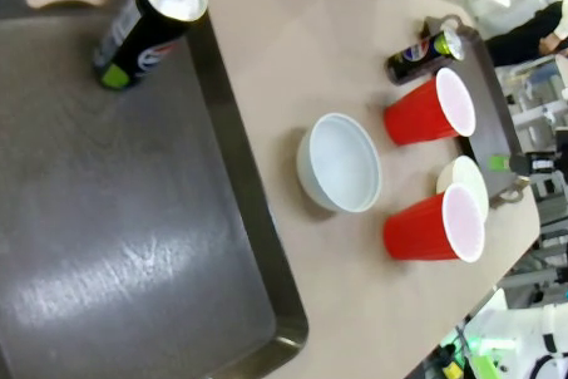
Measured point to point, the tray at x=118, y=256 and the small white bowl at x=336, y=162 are 29cm apart.
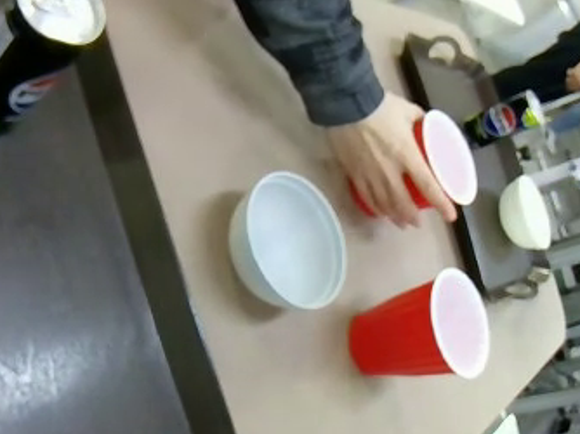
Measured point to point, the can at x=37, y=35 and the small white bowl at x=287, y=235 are 31cm apart.
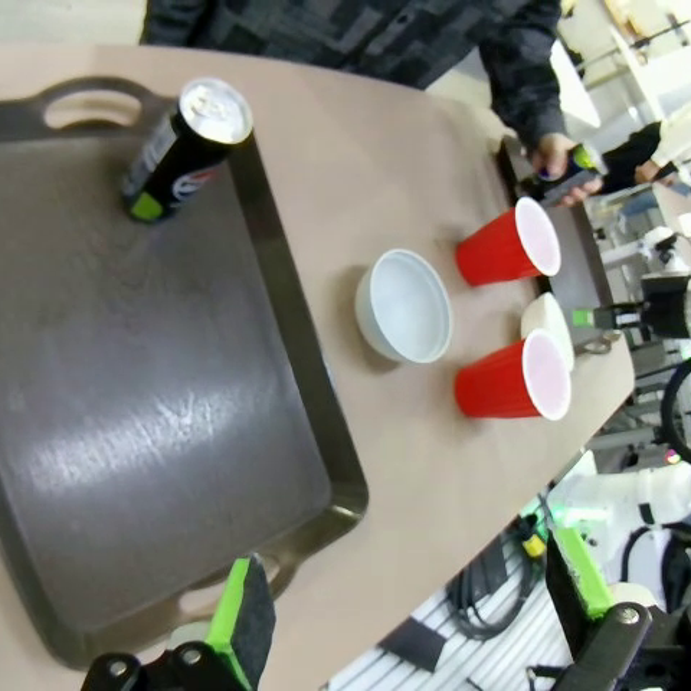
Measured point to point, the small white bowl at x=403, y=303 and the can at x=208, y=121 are 31cm apart.
